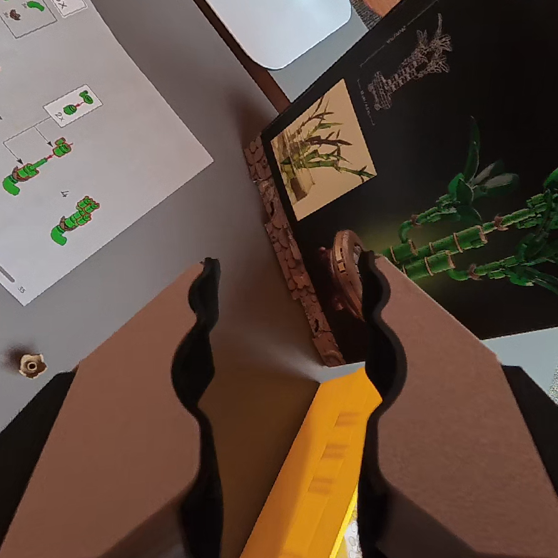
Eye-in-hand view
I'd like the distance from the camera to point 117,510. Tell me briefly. 6.8 cm or so.
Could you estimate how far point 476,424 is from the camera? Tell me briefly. About 7.9 cm from the camera.
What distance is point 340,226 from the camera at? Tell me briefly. Roughly 34.9 cm.
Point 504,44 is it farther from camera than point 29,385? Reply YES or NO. NO
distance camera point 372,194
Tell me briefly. Point 372,194 sits about 32.2 cm away.
